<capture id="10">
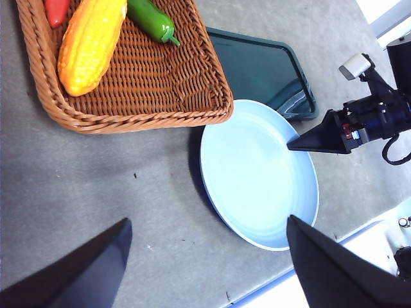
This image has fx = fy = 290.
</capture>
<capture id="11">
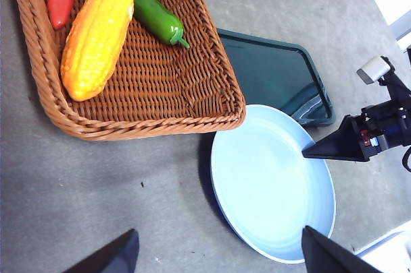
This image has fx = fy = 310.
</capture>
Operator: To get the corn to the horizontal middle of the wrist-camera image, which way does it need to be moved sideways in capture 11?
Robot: Right.
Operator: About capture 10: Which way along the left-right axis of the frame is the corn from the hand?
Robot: Left.
